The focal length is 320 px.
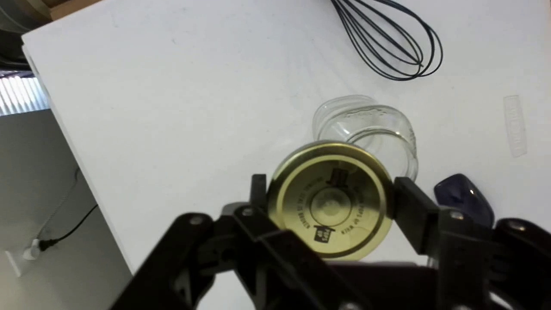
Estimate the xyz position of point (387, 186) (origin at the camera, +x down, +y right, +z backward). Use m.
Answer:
(0.015, 0.056, -0.160)

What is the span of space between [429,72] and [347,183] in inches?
11.05

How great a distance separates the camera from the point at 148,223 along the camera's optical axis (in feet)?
1.52

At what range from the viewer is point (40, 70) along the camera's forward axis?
0.42m

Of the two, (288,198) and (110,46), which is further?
(110,46)

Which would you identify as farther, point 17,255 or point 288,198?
point 17,255

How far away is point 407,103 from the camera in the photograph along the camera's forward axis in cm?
38.4

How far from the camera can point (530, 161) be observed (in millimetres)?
388

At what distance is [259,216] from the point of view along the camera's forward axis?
4.68 inches

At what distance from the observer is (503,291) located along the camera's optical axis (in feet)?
0.38

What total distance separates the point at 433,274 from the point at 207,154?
363mm

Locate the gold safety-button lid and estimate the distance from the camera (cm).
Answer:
(331, 204), 16.1 cm

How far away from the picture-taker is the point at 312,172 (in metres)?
0.16

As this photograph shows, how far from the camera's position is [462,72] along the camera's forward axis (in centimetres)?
36.9

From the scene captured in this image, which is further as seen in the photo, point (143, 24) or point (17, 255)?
point (17, 255)

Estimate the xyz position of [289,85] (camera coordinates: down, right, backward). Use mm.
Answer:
(-88, 16, -392)

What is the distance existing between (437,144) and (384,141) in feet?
0.68

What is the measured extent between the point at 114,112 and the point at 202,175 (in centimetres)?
14.4
